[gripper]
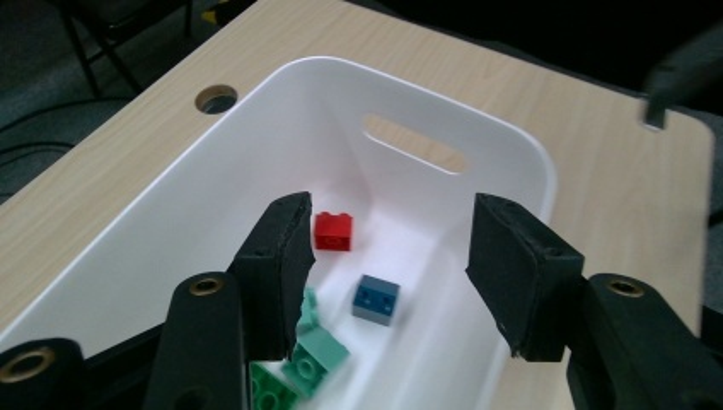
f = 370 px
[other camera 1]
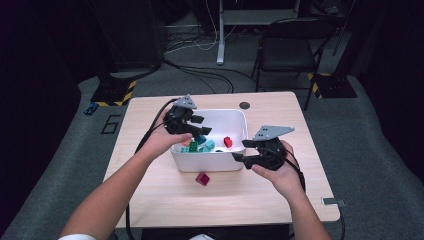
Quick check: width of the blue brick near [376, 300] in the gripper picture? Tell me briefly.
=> Best guess: 0.032 m.
